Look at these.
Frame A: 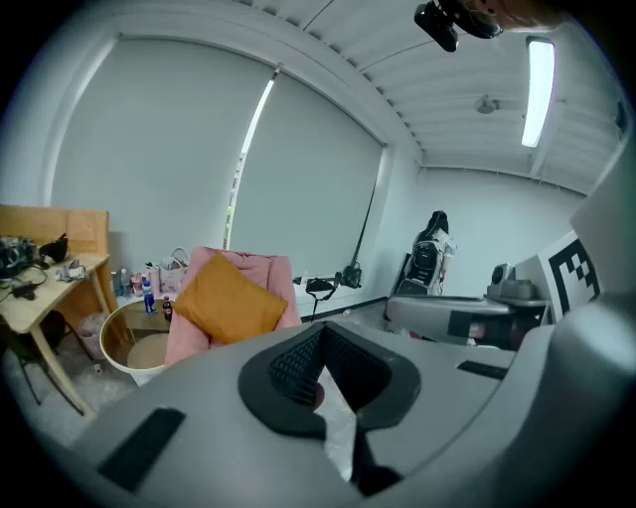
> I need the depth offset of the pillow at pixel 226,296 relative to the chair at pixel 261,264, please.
Close to -0.31 m.
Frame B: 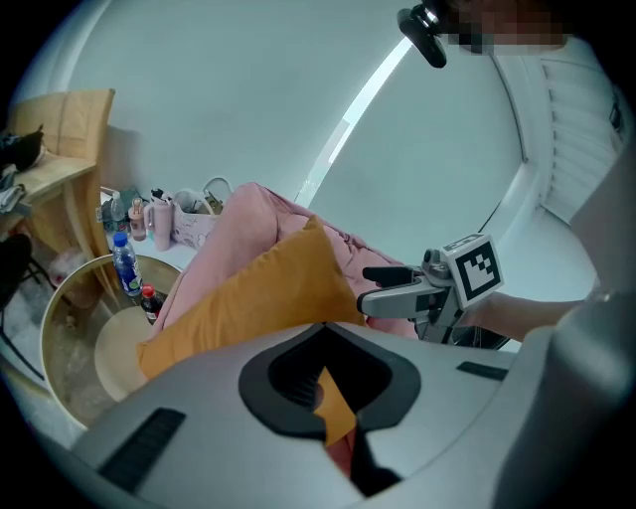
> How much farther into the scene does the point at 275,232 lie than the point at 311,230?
Looks like 0.10 m.
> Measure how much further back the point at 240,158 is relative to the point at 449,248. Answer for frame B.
Looks like 0.38 m.
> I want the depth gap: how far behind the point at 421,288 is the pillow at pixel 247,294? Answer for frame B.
About 0.03 m further away.
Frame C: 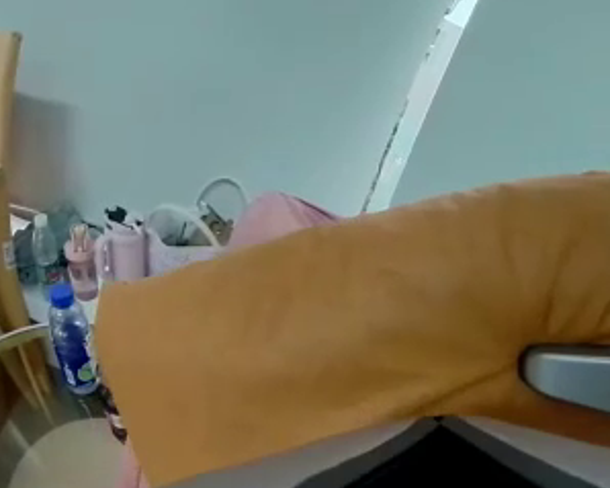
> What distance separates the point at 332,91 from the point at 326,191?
Roughly 0.26 m in a straight line.
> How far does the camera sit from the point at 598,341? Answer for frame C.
Approximately 0.10 m.
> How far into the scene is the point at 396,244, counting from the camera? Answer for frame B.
Around 0.94 m.
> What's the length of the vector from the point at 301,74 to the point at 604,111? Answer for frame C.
My estimate is 0.78 m.
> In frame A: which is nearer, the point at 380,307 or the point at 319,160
The point at 319,160, it seems.
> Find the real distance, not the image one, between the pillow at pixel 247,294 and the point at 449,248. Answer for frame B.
I get 0.27 m.
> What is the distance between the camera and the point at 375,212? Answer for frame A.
Estimated at 2.01 m.
